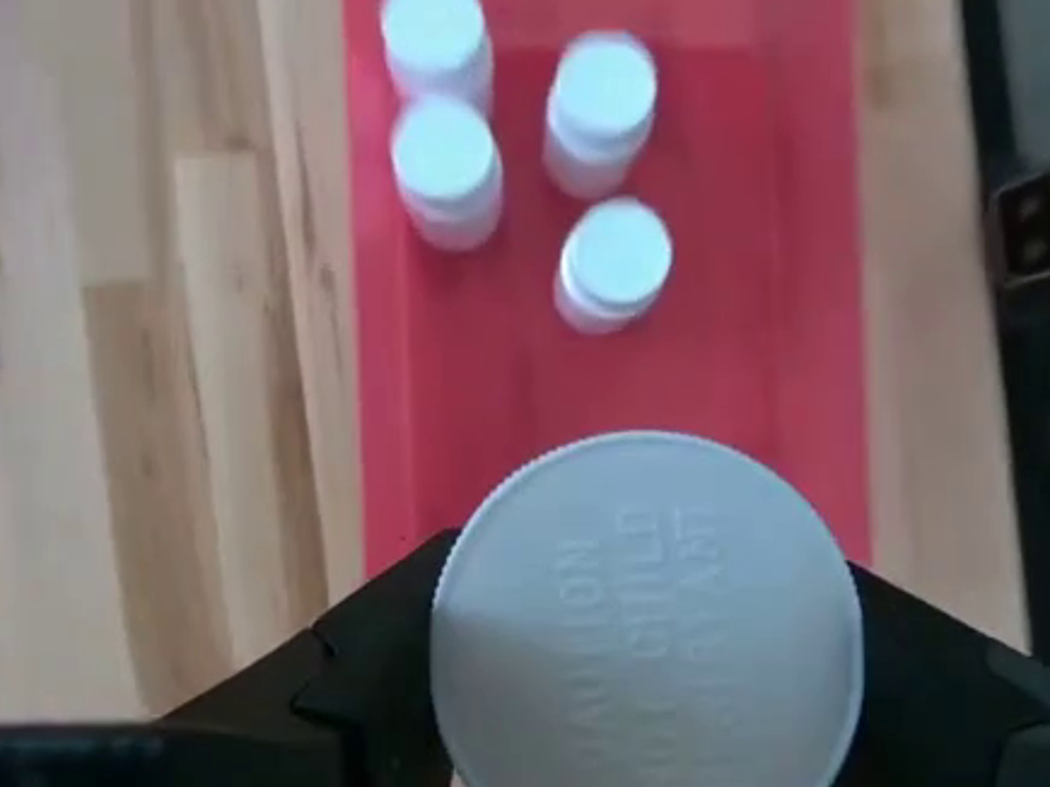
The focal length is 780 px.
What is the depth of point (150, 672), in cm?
33.3
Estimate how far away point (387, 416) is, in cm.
30.8
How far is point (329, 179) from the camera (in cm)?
34.0
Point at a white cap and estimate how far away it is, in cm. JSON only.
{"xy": [648, 607], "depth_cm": 8.0}
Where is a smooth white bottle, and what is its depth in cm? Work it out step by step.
Location: (440, 51)
Edge pixels: (387, 56), (491, 56)
Apparent size = 491 - 387 = 104 px
Actual size ~ 3.6 cm
Distance from the camera = focal length * actual size / apparent size = 780 * 3.6 / 104 = 27.0 cm
